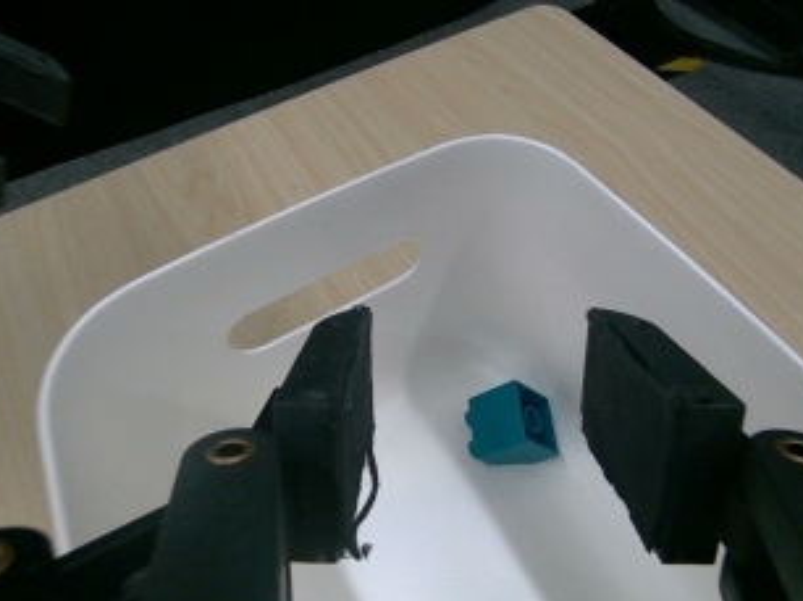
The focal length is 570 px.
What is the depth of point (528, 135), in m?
0.42
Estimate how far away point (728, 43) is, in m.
1.51
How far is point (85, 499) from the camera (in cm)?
14.7
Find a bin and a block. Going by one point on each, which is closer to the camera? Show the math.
Bin: pixel (137, 326), depth ≈ 17.9 cm
Block: pixel (513, 423), depth ≈ 26.7 cm
Comparison: 17.9 < 26.7
Closer to the camera: bin
